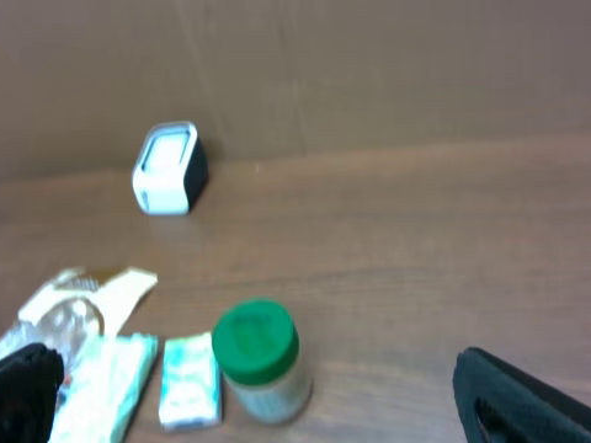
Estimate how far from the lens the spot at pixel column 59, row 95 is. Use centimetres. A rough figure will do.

69 centimetres

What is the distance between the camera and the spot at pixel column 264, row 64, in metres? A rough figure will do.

0.58 metres

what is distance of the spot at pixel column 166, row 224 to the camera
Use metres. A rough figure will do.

0.59 metres

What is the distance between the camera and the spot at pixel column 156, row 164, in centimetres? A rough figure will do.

59 centimetres

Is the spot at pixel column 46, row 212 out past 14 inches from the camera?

yes

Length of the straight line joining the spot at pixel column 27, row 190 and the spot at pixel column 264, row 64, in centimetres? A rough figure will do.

57 centimetres

